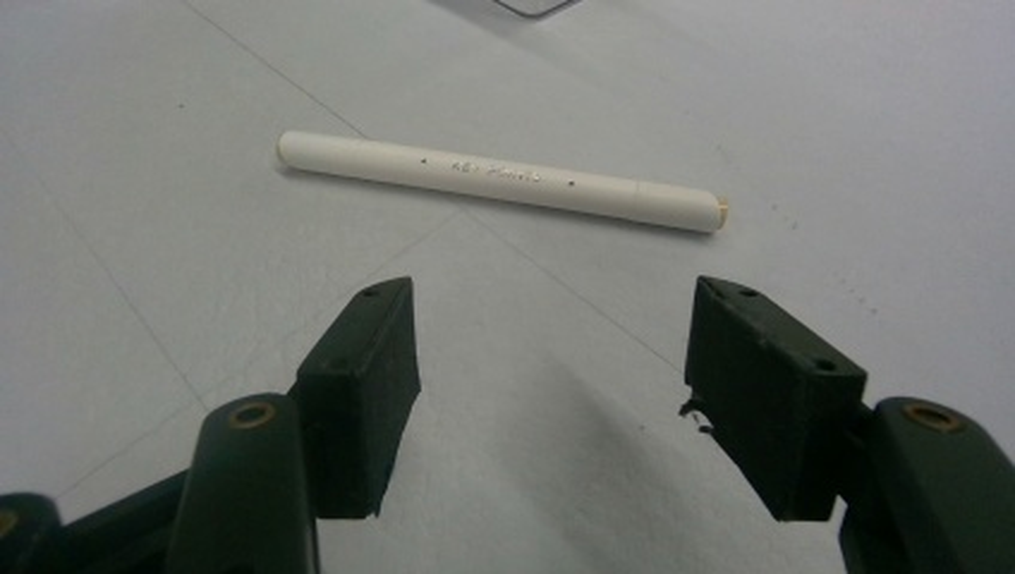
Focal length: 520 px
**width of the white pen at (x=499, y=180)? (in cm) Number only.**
1.2

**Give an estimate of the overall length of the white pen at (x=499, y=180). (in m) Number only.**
0.145

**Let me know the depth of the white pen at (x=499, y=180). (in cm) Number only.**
16.5

